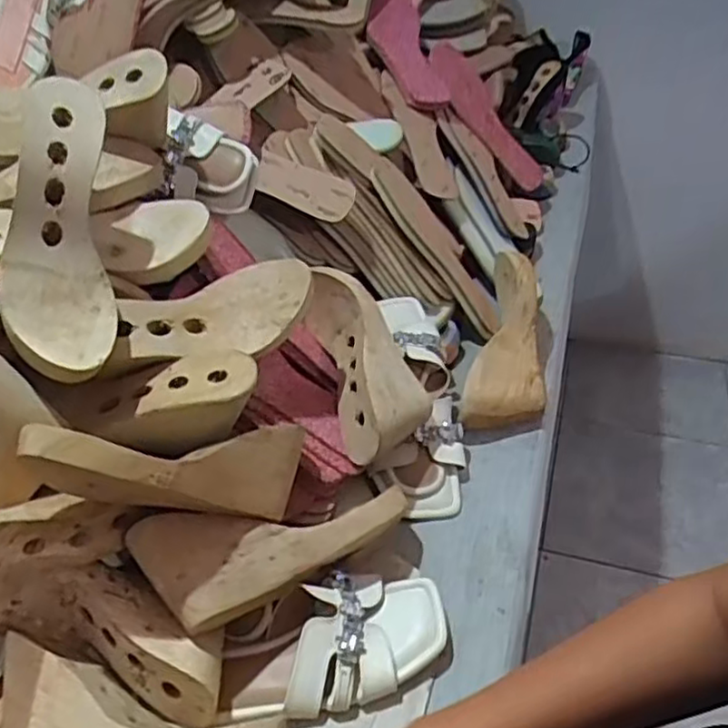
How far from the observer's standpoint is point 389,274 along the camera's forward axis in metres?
0.780

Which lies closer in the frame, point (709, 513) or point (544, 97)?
point (544, 97)

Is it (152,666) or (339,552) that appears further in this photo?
(339,552)

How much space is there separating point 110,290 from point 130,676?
0.294 m

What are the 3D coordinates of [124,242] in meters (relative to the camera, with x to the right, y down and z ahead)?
(-0.208, -0.106, 0.605)

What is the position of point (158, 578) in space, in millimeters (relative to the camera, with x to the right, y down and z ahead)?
(-152, 158, 512)

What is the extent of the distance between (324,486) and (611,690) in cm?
31.9

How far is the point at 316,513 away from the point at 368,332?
17.2 cm

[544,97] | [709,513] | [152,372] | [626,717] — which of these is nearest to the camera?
[626,717]

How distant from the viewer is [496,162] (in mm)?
916

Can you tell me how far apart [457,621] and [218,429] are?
0.250 meters

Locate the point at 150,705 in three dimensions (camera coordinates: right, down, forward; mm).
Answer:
(-159, 255, 518)

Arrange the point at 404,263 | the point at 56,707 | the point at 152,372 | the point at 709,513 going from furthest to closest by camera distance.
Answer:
1. the point at 709,513
2. the point at 404,263
3. the point at 152,372
4. the point at 56,707

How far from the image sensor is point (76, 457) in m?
0.444

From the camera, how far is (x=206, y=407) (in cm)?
54.3

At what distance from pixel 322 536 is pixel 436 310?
1.108 feet

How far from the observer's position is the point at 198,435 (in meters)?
0.566

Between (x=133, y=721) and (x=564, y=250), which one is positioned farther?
(x=564, y=250)

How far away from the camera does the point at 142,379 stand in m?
0.569

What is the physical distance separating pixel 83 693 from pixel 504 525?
0.368 m

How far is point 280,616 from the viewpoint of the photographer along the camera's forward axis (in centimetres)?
55.8

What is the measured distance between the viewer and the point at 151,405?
0.544m

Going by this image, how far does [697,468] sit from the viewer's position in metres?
1.575
